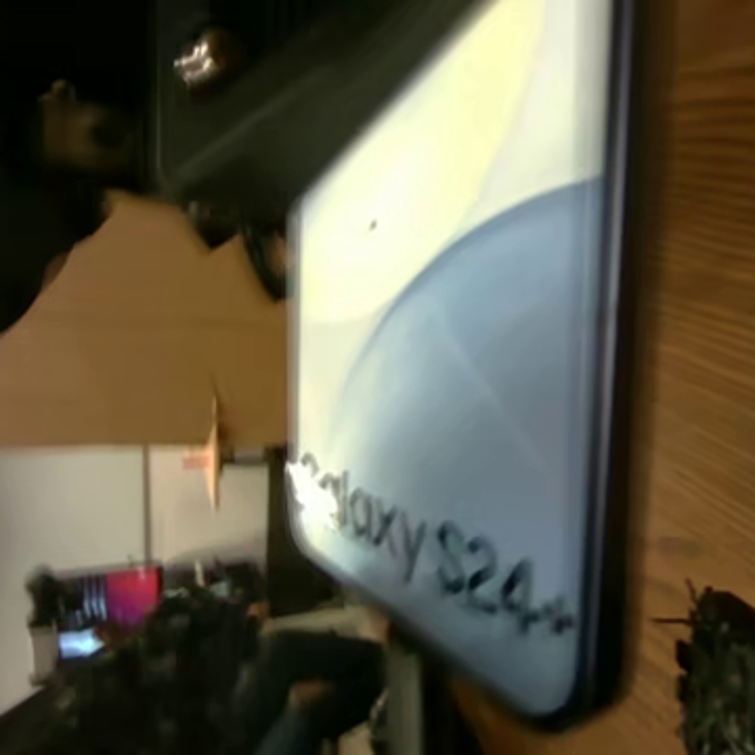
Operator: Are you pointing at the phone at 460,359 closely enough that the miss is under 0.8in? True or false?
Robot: false
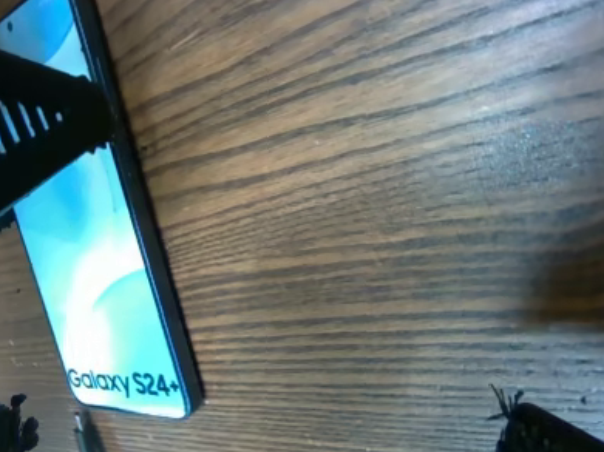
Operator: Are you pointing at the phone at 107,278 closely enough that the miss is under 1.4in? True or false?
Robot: false
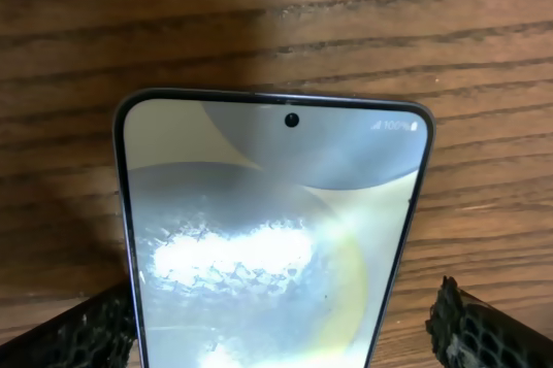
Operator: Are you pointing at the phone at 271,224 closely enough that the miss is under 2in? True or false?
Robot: true
